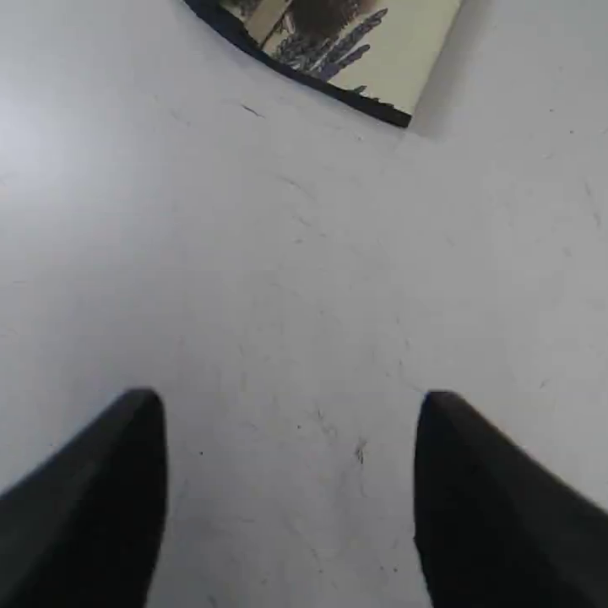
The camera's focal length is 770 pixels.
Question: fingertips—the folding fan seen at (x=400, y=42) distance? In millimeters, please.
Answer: 185 mm

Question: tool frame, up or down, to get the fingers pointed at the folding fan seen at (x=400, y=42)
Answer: up

